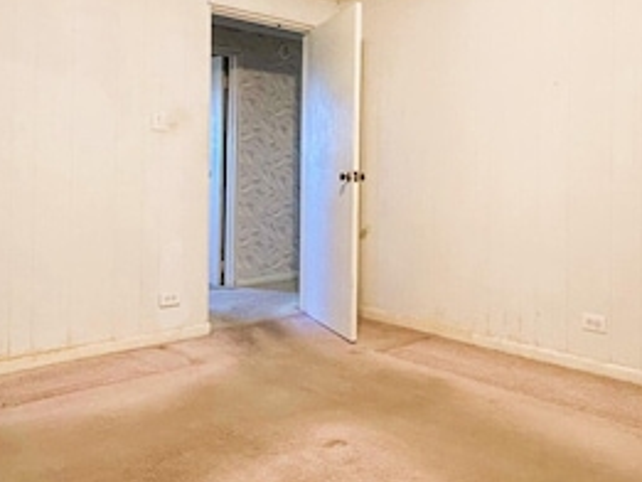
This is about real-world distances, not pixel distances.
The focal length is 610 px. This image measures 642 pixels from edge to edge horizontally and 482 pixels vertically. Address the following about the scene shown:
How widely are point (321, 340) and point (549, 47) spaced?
229cm

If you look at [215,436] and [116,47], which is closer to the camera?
[215,436]

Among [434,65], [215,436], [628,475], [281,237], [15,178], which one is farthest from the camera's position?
[281,237]

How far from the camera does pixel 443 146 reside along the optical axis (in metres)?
4.03

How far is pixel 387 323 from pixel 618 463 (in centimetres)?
232

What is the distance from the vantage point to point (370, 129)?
455 centimetres

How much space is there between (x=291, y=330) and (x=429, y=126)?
1.67 m

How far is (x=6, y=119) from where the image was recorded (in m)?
3.33

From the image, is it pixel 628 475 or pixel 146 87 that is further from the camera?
pixel 146 87

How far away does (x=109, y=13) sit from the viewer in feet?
11.7

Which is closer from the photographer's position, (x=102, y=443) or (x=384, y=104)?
(x=102, y=443)

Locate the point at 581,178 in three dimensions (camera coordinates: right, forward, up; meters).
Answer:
(1.48, 3.28, 0.37)

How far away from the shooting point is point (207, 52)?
3.95 meters

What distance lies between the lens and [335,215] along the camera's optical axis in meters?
4.14

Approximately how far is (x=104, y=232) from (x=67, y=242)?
21 centimetres

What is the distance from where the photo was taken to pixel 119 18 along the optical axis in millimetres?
3603

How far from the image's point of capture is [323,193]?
439 cm

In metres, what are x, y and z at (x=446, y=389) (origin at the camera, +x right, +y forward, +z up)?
(0.65, 3.13, -0.72)

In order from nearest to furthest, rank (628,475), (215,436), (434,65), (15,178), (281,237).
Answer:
(628,475) → (215,436) → (15,178) → (434,65) → (281,237)

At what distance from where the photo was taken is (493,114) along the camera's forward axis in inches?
145

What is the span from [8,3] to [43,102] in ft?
1.75

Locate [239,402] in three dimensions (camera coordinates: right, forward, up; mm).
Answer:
(-348, 2995, -713)

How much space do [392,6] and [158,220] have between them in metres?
2.22
